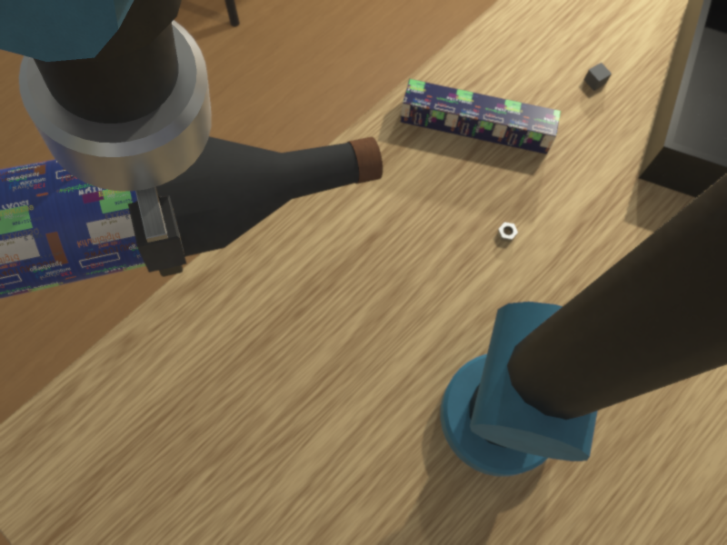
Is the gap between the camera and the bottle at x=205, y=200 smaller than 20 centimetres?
no
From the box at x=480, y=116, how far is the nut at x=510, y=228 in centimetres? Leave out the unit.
13.9
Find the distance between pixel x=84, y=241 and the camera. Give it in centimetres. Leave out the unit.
39.5
